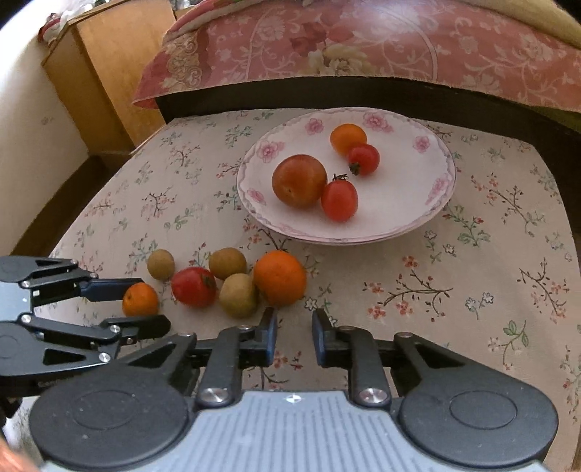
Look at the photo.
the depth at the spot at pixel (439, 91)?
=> approx. 20.8cm
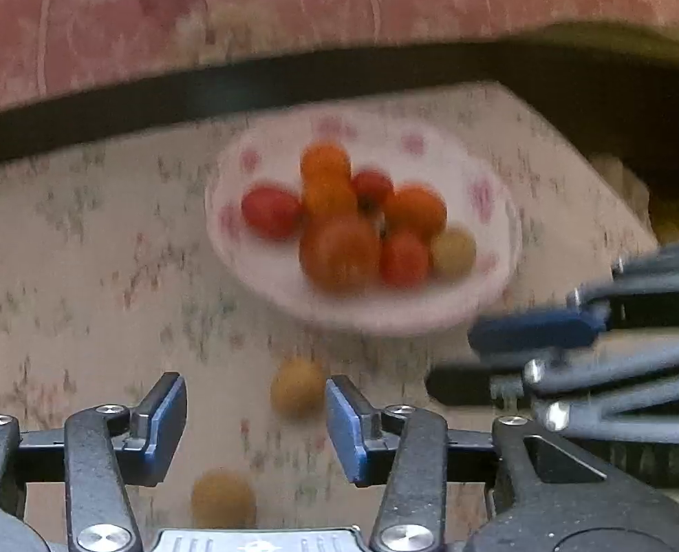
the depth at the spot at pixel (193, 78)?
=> approx. 28.6cm
